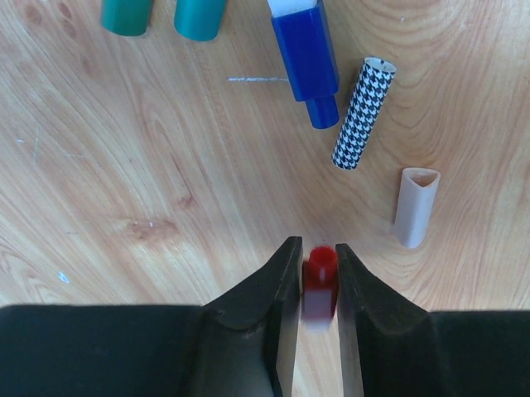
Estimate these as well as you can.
Work out how far left or right the red cap at pixel 320,285 is from the claw. [centimetres]
Right by 0.2 centimeters
Where along the depth axis is the red cap at pixel 320,285, counting from the camera? [centimetres]
12.7 centimeters
